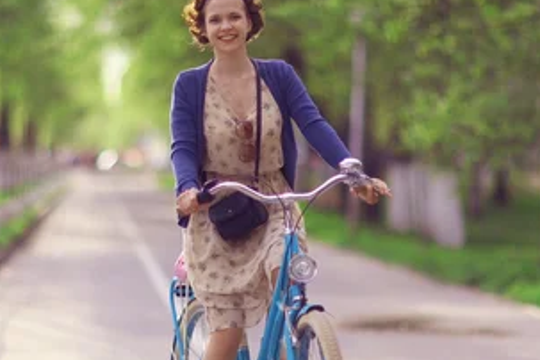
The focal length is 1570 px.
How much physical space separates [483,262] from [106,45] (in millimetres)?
27248

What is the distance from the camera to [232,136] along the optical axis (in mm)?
5799

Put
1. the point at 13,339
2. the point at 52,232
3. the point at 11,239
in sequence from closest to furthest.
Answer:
1. the point at 13,339
2. the point at 11,239
3. the point at 52,232

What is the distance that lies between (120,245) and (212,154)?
21.8m

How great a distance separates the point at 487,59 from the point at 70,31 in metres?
30.2

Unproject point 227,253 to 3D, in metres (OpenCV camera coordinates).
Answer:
(-0.16, 0.28, 5.82)

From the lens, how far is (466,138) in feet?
60.1

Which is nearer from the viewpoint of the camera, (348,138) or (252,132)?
(252,132)

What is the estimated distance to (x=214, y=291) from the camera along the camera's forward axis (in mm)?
5803

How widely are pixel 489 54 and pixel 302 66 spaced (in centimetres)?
2071

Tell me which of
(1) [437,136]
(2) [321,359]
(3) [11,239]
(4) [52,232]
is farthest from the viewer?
(4) [52,232]

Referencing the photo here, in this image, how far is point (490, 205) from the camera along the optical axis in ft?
158

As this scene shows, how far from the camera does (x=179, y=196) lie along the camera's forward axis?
5.53m

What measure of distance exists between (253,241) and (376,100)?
28780 mm

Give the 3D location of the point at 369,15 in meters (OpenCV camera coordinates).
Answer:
(1.32, -2.18, 20.87)

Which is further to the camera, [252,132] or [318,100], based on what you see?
[318,100]

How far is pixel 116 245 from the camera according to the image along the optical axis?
2748 cm

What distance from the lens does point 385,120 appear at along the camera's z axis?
3523 cm

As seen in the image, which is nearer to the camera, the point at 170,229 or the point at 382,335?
the point at 382,335

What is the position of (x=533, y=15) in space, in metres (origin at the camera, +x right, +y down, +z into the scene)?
(2.81, -1.75, 16.81)

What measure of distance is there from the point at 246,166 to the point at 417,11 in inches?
486

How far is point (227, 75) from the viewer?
5.90 meters

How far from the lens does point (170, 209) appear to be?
48.3 meters
